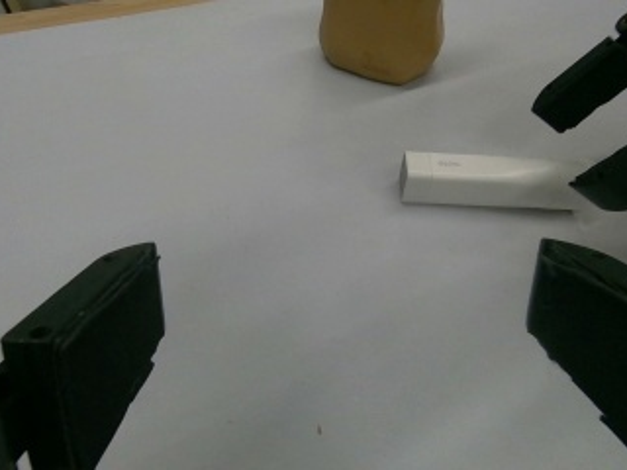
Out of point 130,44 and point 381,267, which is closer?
point 381,267

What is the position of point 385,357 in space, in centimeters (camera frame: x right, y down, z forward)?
(2.7, 4.7, 16.4)

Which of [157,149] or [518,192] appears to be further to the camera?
[157,149]

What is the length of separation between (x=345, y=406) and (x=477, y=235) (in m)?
0.106

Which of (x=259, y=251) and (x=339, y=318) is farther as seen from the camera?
(x=259, y=251)

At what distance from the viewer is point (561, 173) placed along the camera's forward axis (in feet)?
0.674

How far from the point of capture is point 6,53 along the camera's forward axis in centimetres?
29.8

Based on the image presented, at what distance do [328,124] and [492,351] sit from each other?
6.21 inches

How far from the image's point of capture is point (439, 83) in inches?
11.68

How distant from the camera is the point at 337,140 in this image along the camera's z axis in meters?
0.249

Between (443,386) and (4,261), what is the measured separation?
0.628 feet

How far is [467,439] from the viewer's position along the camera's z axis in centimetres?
14.6

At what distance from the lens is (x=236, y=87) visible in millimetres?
281

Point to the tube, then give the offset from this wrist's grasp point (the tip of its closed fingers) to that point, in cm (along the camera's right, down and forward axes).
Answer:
[481,181], offset (7.4, -3.3, 9.1)

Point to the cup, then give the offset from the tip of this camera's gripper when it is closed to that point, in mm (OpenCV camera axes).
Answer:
[385, 36], offset (38, -131, 152)

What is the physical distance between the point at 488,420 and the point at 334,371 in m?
0.057

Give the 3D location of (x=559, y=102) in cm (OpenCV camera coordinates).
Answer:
(11.6, -6.2, 20.3)

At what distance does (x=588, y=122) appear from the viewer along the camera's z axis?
0.900 ft

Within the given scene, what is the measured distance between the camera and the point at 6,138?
23.6 centimetres
